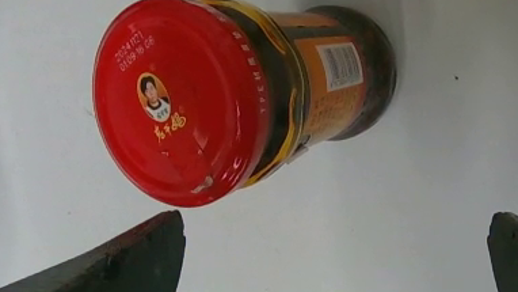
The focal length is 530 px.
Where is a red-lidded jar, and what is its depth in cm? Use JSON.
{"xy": [214, 90], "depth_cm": 15.3}
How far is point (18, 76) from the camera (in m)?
0.39
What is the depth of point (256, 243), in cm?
33.1
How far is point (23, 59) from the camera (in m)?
0.39
